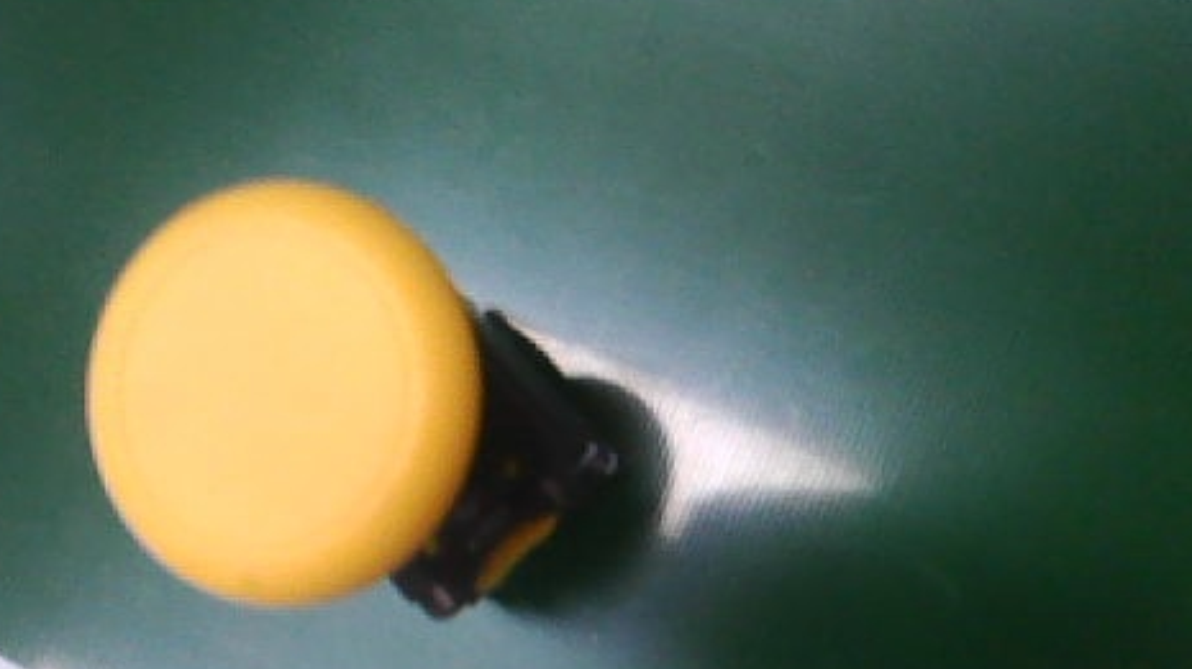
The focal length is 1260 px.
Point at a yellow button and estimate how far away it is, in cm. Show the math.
Pixel: (285, 383)
Edge pixels: (284, 180), (284, 603)
Apparent size = 603 - 180 = 423 px
Real size ≈ 3.8 cm
Distance = focal length × real size / apparent size = 1260 × 3.8 / 423 = 11.3 cm
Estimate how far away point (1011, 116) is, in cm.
17.2
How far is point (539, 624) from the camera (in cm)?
18.6
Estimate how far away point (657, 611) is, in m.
0.18
